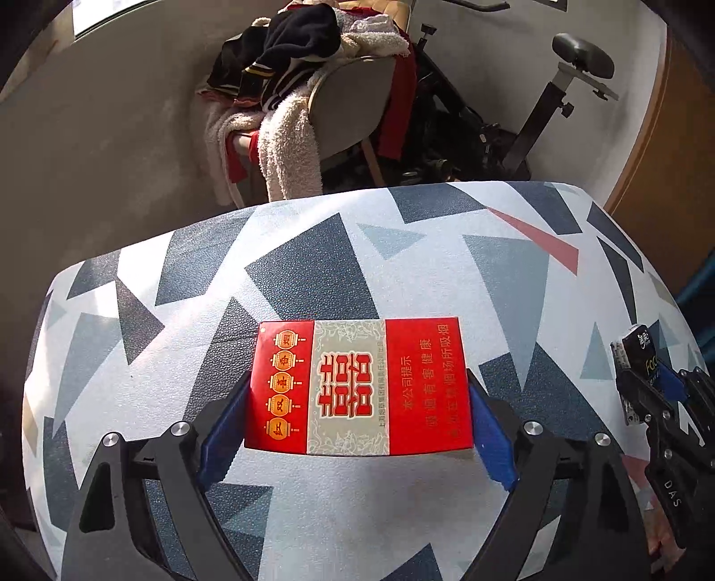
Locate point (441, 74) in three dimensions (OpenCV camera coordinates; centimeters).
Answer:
(29.3, -76.3, 67.7)

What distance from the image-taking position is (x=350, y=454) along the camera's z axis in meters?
0.087

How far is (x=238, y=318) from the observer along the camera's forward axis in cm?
20.8

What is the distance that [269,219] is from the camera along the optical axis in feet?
0.915

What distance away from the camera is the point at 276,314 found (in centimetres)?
21.0

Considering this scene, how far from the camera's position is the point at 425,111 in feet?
2.628

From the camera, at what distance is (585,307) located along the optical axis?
204 mm

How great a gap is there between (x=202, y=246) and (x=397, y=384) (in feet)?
0.840

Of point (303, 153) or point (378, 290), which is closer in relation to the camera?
point (378, 290)

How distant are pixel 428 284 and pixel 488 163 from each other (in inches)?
31.79

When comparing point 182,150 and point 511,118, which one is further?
point 511,118

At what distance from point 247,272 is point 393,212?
0.159m

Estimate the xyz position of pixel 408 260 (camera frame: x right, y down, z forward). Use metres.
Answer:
(0.046, -0.032, 0.239)

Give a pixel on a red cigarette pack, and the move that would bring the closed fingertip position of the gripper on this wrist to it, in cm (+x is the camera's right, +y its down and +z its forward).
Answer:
[358, 385], offset (0.1, -0.2, -3.1)

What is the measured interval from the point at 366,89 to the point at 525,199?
45.8cm

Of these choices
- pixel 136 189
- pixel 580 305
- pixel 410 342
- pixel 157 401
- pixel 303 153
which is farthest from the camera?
pixel 136 189

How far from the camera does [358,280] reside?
22.8 centimetres

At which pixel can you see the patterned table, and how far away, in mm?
(402,514), 127 mm

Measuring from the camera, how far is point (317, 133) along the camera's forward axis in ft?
1.621
